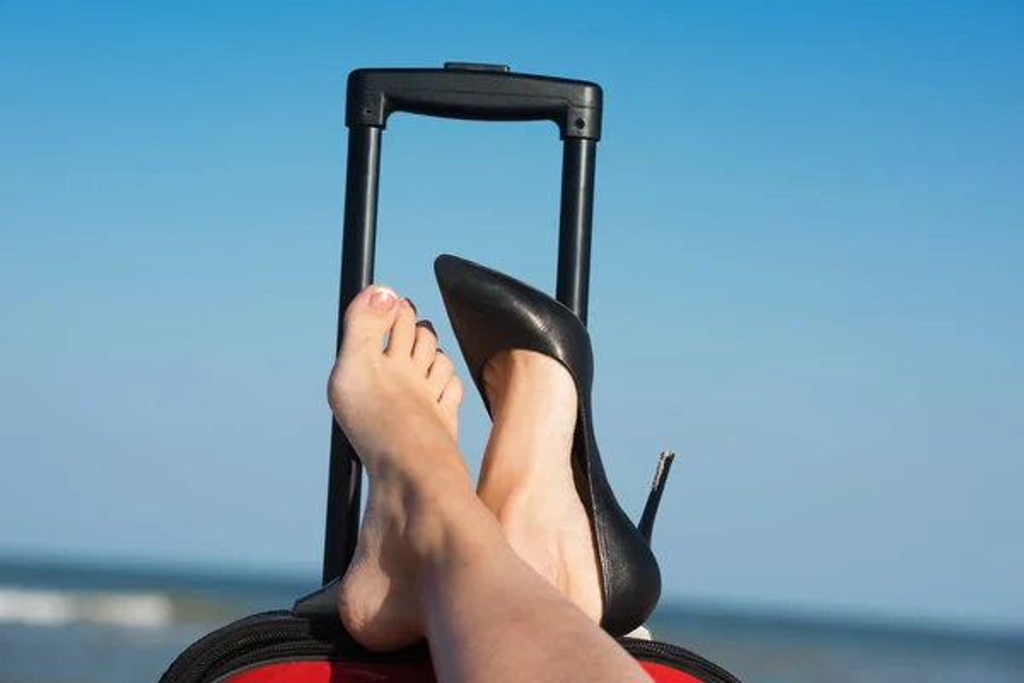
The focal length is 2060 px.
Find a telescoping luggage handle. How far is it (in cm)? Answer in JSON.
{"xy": [364, 202], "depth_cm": 129.3}
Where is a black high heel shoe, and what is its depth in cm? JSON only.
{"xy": [567, 344], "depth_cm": 126.2}
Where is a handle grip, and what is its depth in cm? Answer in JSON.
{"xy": [475, 96], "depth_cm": 128.3}
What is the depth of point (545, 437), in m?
1.221
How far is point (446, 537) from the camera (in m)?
1.074
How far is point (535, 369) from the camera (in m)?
1.259
